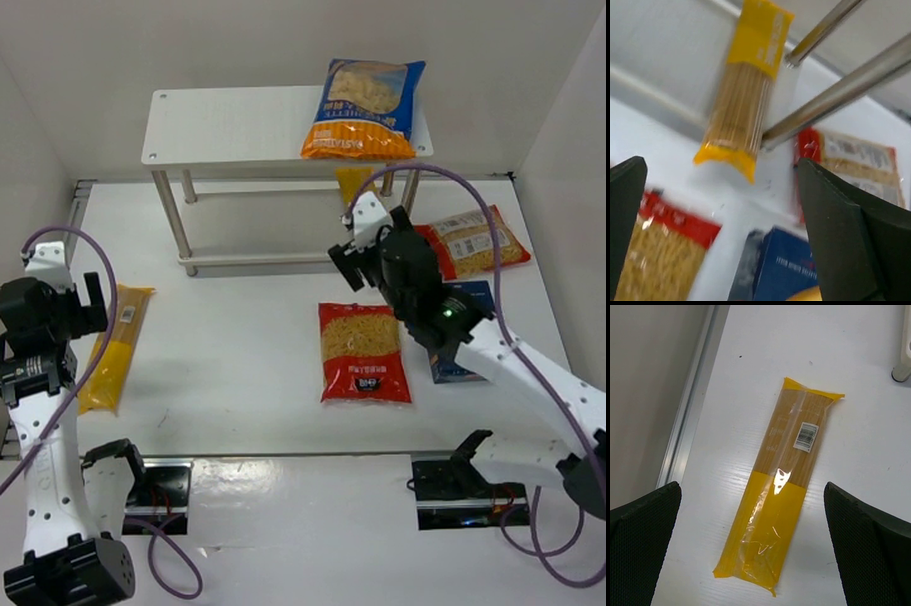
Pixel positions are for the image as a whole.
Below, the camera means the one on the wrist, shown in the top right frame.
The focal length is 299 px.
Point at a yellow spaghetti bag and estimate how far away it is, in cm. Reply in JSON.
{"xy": [743, 98], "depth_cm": 38.1}
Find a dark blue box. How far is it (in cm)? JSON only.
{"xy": [783, 272], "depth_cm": 35.1}
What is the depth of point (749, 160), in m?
0.355
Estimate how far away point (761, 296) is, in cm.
33.2
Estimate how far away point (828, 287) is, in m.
0.104
